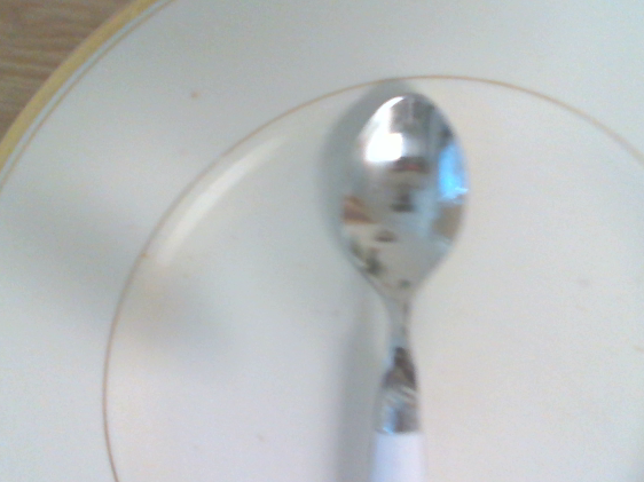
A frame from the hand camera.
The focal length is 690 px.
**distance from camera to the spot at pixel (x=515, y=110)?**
7.3 in

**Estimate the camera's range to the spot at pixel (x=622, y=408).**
7.6 in

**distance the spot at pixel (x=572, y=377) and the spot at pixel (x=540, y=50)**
3.5 in

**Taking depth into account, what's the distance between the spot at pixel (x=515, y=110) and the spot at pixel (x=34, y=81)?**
4.9 in

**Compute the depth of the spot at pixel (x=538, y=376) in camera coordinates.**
7.6 in

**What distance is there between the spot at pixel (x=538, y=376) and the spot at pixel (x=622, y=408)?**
1.0 in

